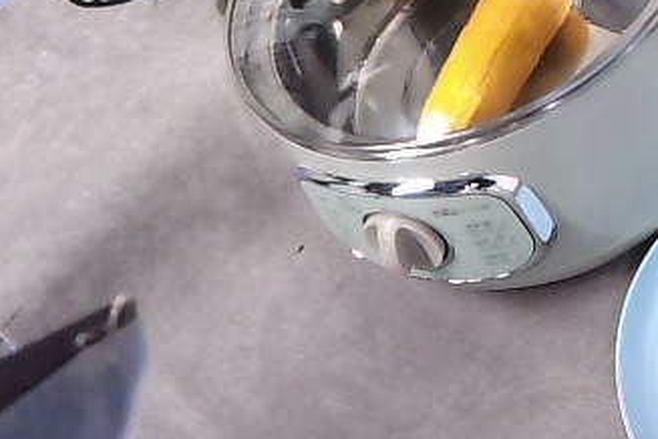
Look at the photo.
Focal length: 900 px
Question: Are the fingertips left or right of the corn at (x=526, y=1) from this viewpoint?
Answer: left

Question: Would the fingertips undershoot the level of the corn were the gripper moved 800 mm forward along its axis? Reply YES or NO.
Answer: NO

